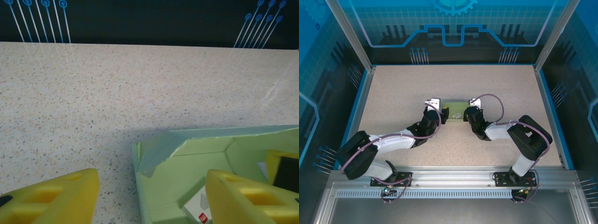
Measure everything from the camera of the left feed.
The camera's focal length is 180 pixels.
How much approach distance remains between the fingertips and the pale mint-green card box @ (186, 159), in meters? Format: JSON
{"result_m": 0.144}
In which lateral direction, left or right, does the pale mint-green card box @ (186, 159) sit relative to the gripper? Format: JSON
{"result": "right"}
